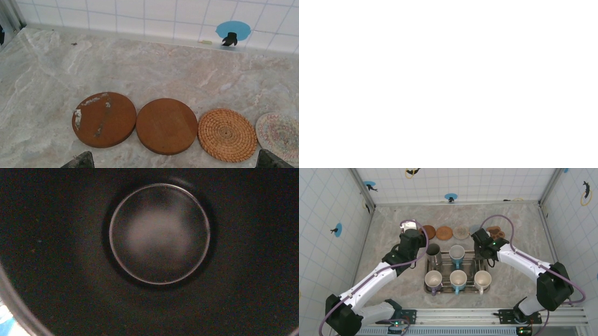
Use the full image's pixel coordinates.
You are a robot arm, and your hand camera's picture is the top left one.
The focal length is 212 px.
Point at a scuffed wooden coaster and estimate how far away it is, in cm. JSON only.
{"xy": [104, 118], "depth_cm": 36.6}
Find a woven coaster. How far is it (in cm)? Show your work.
Position in the image: (226, 135)
Edges: (198, 135), (256, 135)
Span in pixels = 256 - 198 = 58 px
Physical span ≈ 10.6 cm
Depth = focal length × physical span / span in pixels = 212 × 10.6 / 58 = 38.7 cm
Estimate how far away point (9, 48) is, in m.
0.473
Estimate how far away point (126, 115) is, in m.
0.376
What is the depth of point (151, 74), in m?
0.463
